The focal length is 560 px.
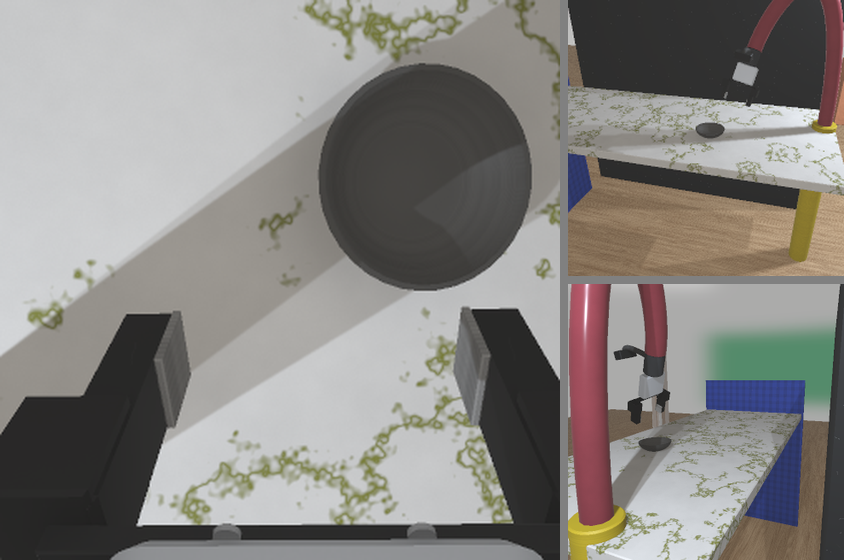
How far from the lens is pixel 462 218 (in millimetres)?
289

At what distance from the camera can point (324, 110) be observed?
280 mm

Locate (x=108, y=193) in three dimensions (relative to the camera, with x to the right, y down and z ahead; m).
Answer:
(-0.082, -0.041, 0.272)

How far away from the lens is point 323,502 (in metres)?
0.30

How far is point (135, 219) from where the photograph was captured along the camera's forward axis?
275 mm

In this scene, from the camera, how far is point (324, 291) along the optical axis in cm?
29.1

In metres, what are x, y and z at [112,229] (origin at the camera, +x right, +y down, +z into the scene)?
(-0.081, -0.024, 0.274)

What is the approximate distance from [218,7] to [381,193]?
0.12 meters

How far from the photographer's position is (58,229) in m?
0.27

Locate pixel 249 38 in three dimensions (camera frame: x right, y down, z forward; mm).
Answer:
(-14, -117, 272)

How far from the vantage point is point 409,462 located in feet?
1.01

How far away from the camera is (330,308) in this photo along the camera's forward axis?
0.29 metres

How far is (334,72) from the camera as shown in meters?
0.28
